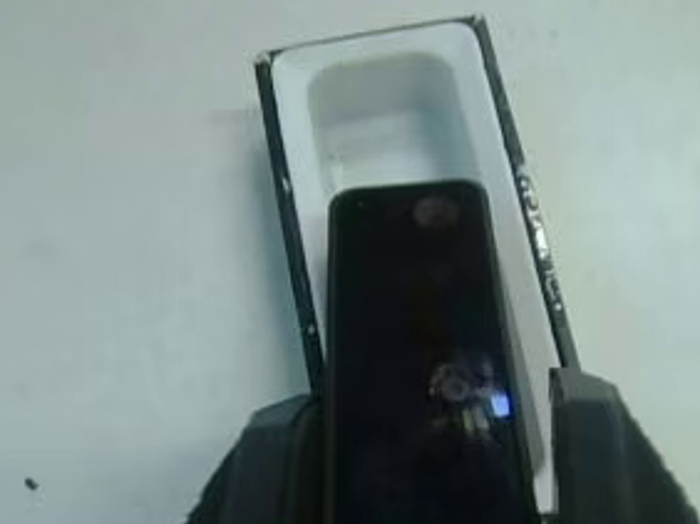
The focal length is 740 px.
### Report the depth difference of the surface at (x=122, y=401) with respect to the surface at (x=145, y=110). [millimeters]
-32

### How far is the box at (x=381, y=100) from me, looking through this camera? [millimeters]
171

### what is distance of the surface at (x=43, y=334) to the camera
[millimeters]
168

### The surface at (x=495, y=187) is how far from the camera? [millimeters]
149

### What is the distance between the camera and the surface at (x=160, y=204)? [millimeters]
180

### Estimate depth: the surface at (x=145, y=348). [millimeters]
165

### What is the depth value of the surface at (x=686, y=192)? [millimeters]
171

